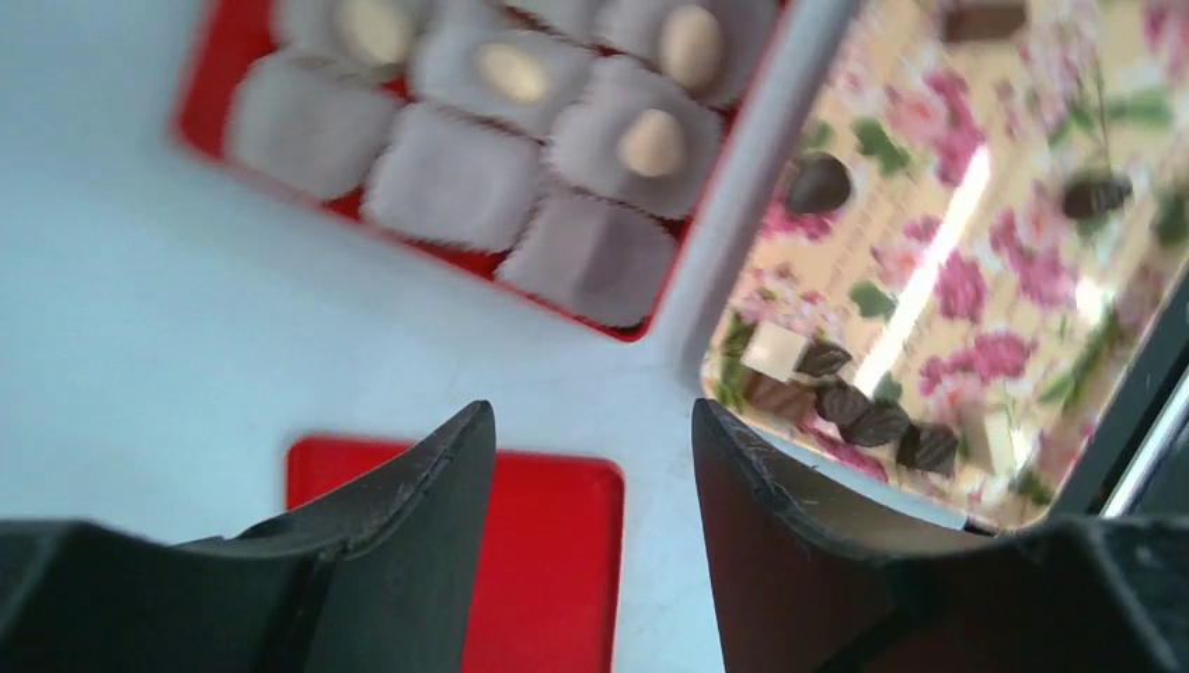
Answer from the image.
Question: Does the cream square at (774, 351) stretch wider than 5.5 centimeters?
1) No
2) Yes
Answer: 1

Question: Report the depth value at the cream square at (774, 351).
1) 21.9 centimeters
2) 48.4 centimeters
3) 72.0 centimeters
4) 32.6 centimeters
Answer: 4

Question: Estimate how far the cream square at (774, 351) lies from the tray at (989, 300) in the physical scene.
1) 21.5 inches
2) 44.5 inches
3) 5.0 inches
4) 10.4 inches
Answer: 3

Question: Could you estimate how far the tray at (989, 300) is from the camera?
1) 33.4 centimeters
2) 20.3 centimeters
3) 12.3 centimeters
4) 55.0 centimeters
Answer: 1

